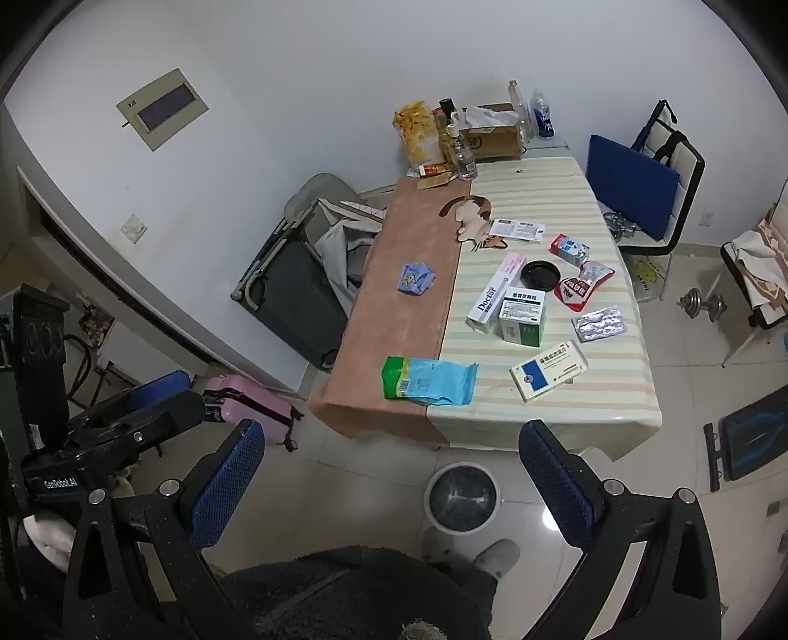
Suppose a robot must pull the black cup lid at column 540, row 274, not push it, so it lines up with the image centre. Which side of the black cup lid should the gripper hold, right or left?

left

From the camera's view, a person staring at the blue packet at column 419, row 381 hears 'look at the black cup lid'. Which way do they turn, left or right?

right

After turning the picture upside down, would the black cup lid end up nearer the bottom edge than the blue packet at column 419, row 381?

yes

